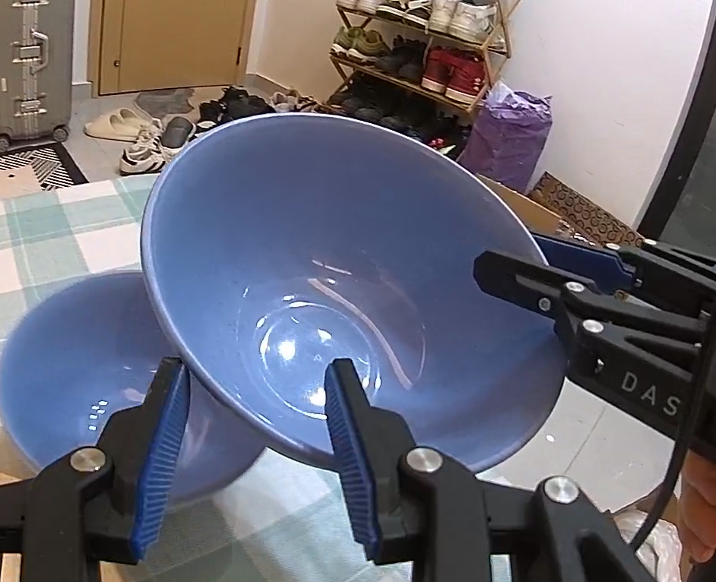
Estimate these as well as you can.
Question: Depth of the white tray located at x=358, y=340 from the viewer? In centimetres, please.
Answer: I can't answer that: there isn't a white tray in the photo.

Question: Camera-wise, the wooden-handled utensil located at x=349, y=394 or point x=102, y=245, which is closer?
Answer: I can't find the wooden-handled utensil in this picture.

Question: Distance from the large blue bowl located at x=330, y=297 to point x=194, y=83? In centimetres, please.
Answer: A straight line from point x=194, y=83 to the large blue bowl located at x=330, y=297 would be 335.7 centimeters long.

Question: Which of these is closer to the viewer: point x=455, y=260 or point x=244, y=93?
Answer: Comparing how far point x=455, y=260 and point x=244, y=93 are from the camera, the nearer is point x=455, y=260.

